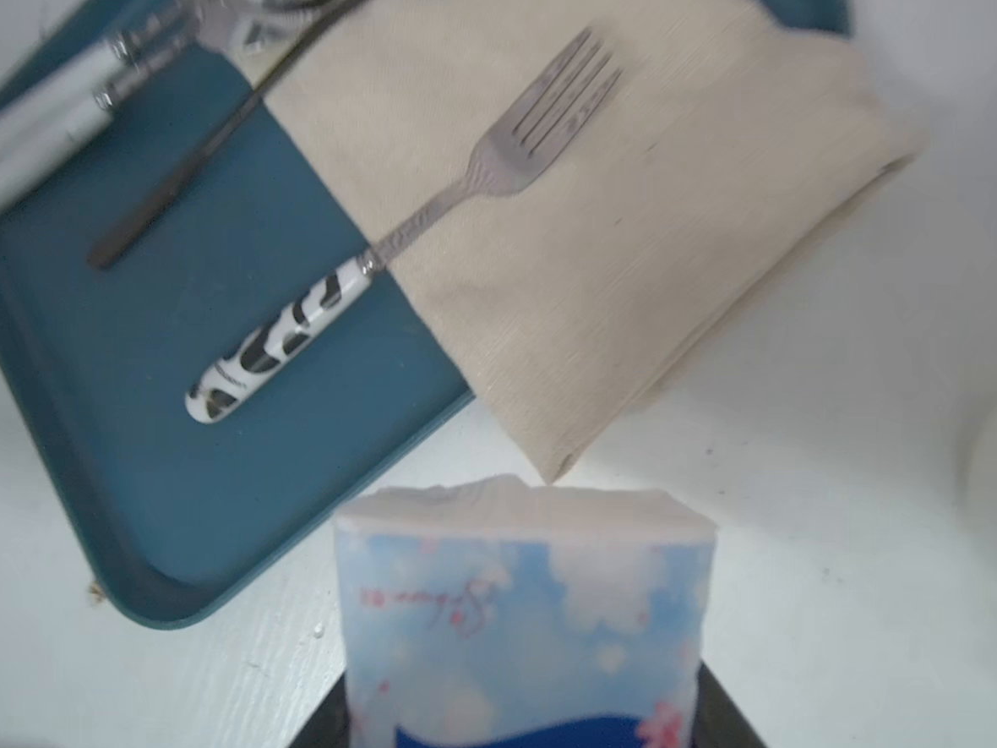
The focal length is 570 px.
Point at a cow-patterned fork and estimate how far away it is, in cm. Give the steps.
Location: (542, 121)
Opposite edges: (206, 422), (609, 60)
Size in the image = sqrt((609 - 206)^2 + (422 - 60)^2) = 542 px
Physical size ≈ 18.0 cm
Depth = focal length * physical size / size in the image = 570 * 18.0 / 542 = 18.9 cm
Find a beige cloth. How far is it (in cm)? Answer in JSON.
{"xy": [570, 282], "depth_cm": 17.1}
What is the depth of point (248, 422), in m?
0.207
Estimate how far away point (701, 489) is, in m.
0.170
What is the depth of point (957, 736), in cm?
14.9
